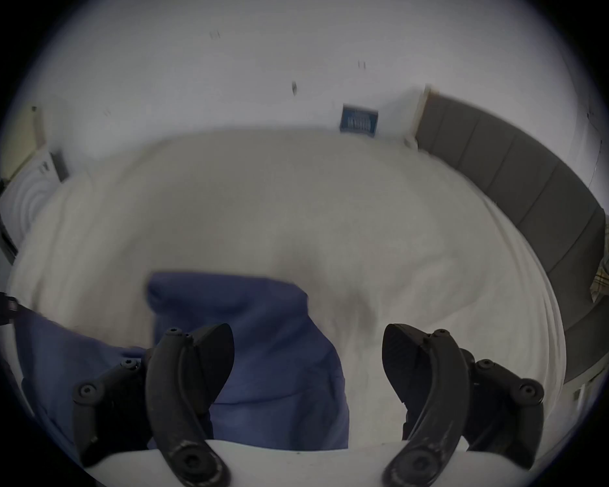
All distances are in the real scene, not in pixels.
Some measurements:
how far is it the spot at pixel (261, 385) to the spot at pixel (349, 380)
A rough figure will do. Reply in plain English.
The straight-line distance between the spot at pixel (261, 385) and the spot at pixel (349, 380) is 3 in.
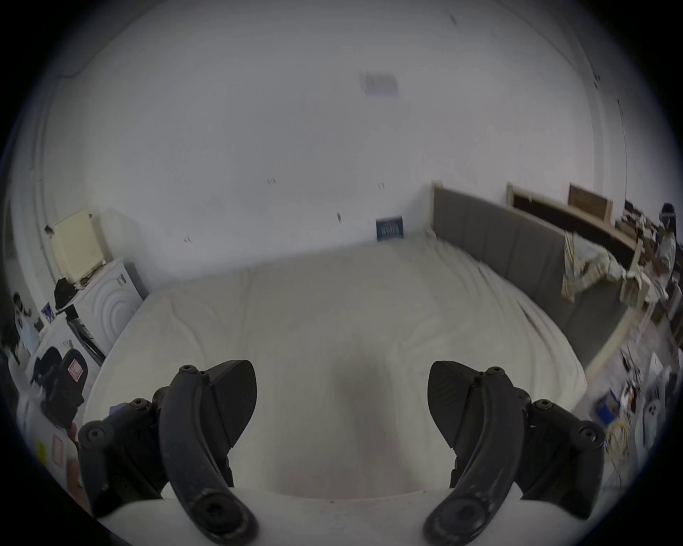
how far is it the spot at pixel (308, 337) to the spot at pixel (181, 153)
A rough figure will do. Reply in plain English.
The straight-line distance between the spot at pixel (308, 337) and the spot at pixel (181, 153) is 48 in.
